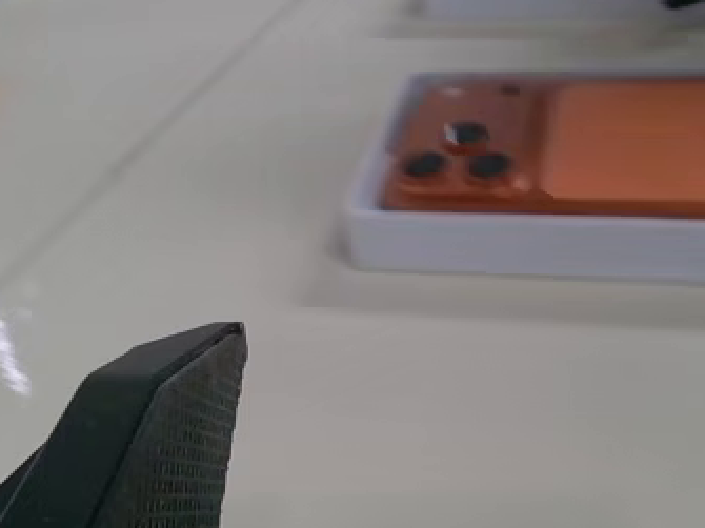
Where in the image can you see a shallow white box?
(x=672, y=247)

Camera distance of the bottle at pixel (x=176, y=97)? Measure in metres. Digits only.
Can't see any bottle.

